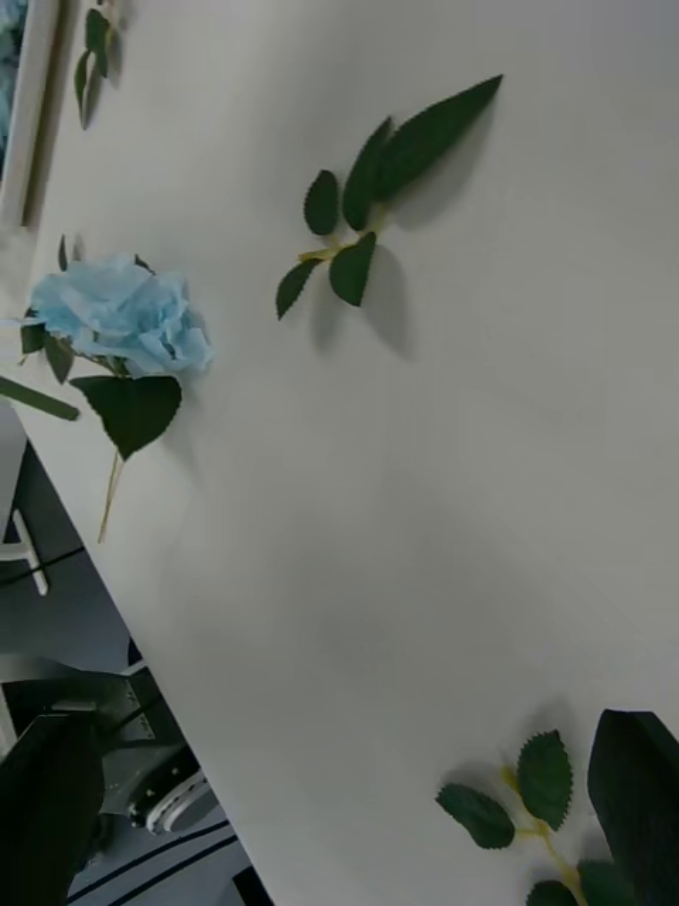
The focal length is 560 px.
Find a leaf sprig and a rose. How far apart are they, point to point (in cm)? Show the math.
Leaf sprig: pixel (385, 164), depth ≈ 28.9 cm
Rose: pixel (119, 306), depth ≈ 42.3 cm
Difference across the image ≈ 19.4 cm
Depth difference = 42.3 - 28.9 = 13.4 cm
Total distance = √(difference across the image² + depth difference²) = √(19.4² + 13.4²) = 23.6 cm
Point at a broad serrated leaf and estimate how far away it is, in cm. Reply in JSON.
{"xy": [420, 143], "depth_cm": 27.6}
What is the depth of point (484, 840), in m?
0.261
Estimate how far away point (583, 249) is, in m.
0.233
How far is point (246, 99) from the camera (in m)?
0.394
